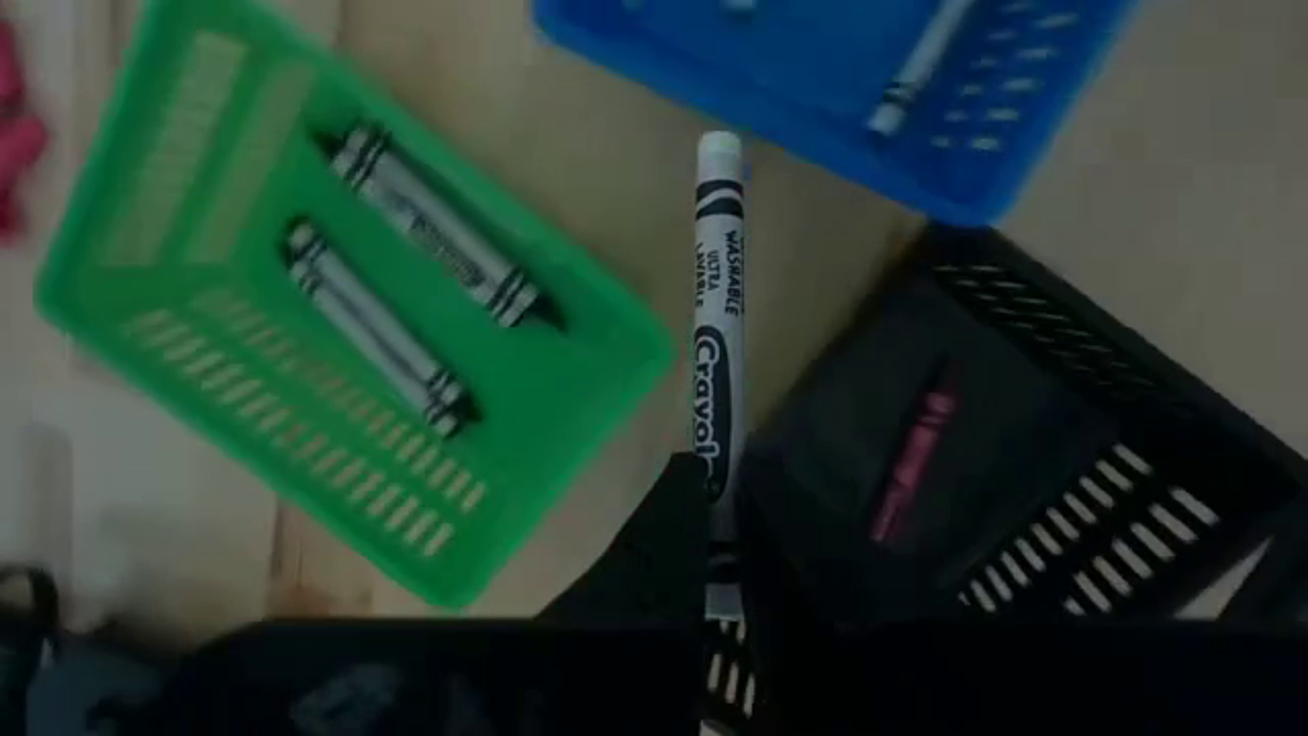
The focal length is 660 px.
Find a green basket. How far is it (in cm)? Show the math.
Location: (166, 289)
Opposite edges: (216, 440), (443, 143)
Apparent span = sqrt((443 - 216)^2 + (440 - 143)^2) = 374 px
Actual span ≈ 10.9 cm
Distance from the camera = focal length * actual span / apparent span = 660 * 10.9 / 374 = 19.2 cm
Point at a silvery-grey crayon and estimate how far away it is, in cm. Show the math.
Location: (370, 164)
Opposite edges: (345, 138), (524, 315)
Apparent span = sqrt((524 - 345)^2 + (315 - 138)^2) = 252 px
Actual span ≈ 7.9 cm
Distance from the camera = focal length * actual span / apparent span = 660 * 7.9 / 252 = 20.7 cm
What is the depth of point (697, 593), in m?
0.063
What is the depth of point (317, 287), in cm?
22.3
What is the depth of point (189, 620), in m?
0.290
